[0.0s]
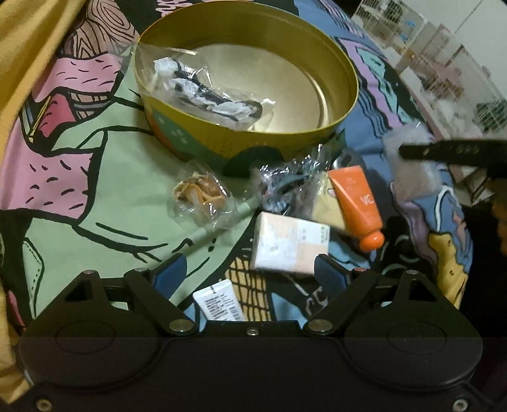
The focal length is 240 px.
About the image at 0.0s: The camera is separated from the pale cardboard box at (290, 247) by twenty-two centimetres.
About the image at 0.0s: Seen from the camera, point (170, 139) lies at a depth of twenty-four centimetres.
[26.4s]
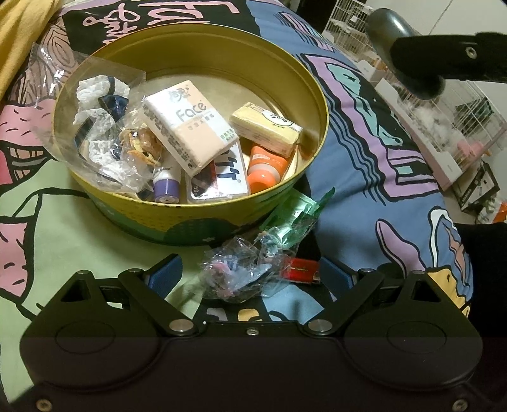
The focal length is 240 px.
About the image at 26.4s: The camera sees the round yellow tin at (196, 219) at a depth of sixteen centimetres.
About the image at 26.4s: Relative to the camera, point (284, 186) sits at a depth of seventeen centimetres.
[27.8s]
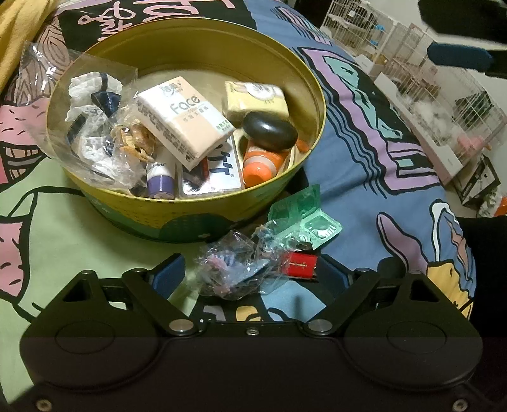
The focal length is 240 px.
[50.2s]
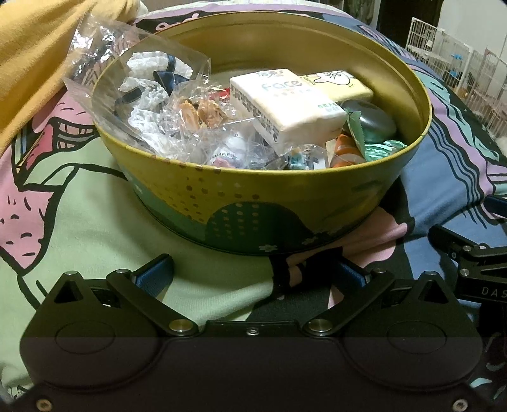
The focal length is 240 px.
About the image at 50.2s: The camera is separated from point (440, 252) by fourteen centimetres.
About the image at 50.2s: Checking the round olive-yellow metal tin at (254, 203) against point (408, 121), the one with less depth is the round olive-yellow metal tin at (254, 203).
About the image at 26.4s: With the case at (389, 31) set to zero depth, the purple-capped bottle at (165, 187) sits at twelve centimetres.
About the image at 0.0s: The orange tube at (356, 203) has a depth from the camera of twenty-three centimetres.
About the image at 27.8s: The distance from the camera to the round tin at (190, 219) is sixteen centimetres.
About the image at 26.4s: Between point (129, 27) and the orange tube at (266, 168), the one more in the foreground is the orange tube at (266, 168).
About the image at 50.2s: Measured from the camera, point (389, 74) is nineteen centimetres away.
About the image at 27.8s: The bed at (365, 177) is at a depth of twenty-seven centimetres.
